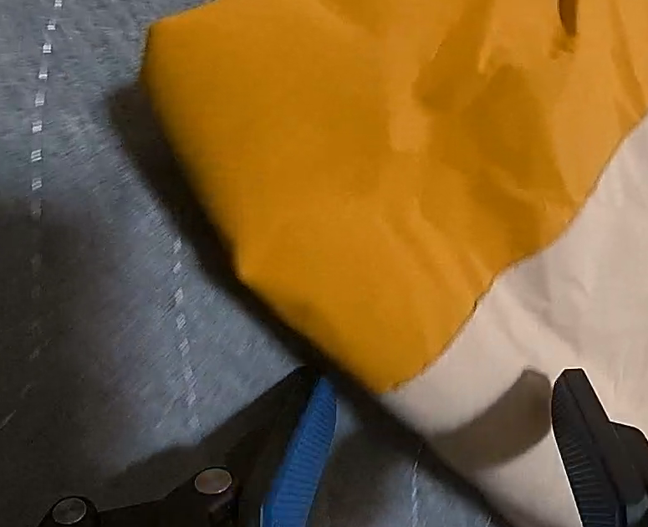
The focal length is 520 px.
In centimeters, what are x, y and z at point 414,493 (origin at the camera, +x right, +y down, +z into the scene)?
(2.4, 6.9, 14.1)

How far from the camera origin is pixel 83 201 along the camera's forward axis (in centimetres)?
9.5

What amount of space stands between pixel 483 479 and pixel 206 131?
0.12m

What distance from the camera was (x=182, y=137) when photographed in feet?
0.29

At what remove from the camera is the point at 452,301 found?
0.357ft

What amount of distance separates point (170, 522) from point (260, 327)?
0.05m

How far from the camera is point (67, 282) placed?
9.3cm

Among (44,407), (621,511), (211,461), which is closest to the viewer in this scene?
(621,511)

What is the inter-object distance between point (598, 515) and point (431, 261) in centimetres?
6.2

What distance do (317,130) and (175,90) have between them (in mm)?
28

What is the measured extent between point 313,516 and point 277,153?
0.09 meters

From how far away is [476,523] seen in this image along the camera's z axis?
156 mm

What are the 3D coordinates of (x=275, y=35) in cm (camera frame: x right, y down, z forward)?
(-1.0, -4.1, 8.8)

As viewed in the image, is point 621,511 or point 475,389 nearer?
point 621,511

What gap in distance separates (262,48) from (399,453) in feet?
0.36

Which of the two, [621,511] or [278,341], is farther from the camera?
[278,341]

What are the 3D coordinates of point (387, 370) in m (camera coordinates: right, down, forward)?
(0.013, 0.023, 0.109)

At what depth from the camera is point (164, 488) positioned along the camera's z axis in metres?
0.10

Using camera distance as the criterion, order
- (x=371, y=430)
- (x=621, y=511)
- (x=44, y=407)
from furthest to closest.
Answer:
(x=371, y=430) → (x=44, y=407) → (x=621, y=511)

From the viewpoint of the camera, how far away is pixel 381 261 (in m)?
0.10

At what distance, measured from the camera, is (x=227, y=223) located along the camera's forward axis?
9.4 cm

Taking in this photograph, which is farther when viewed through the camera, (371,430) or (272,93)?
(371,430)

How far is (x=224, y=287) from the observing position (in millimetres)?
113
